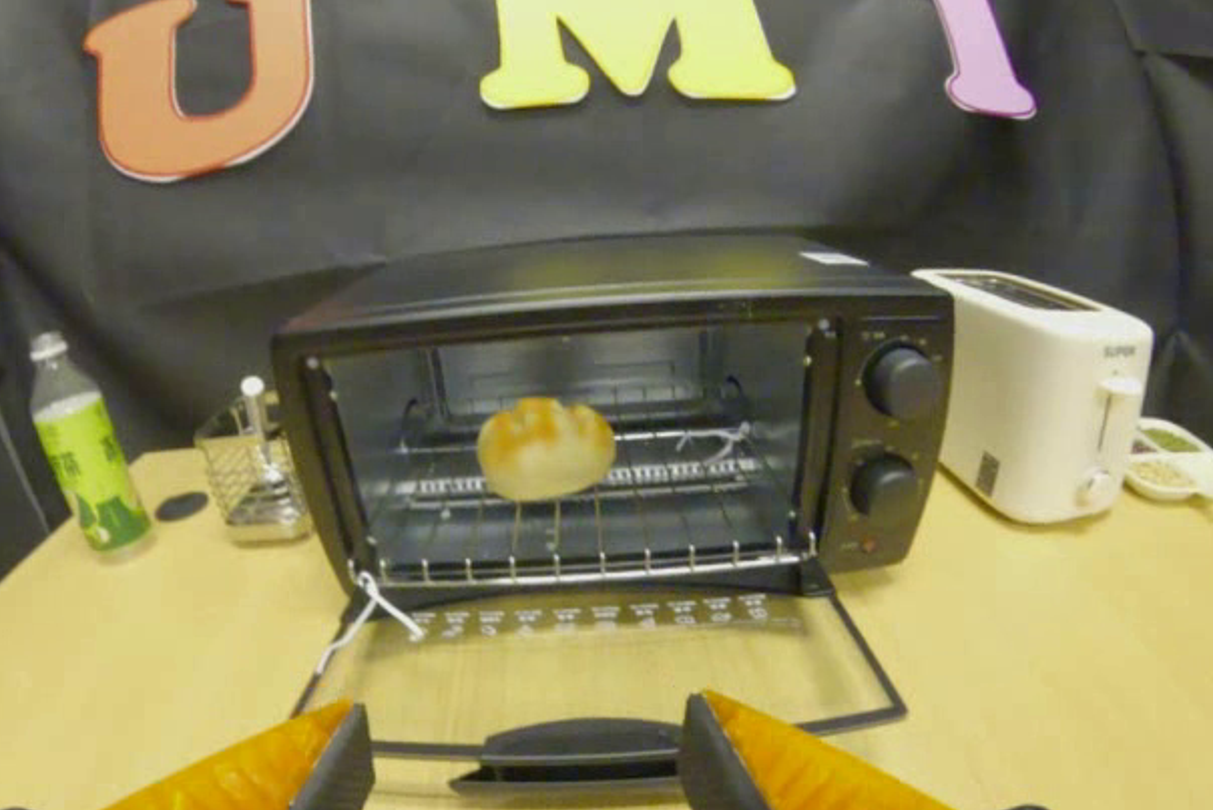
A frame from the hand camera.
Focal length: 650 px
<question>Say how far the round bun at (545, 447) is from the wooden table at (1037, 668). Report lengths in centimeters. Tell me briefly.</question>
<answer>About 31.8 cm apart.</answer>
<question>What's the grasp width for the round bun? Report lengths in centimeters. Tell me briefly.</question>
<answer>Somewhere near 7.5 cm.</answer>
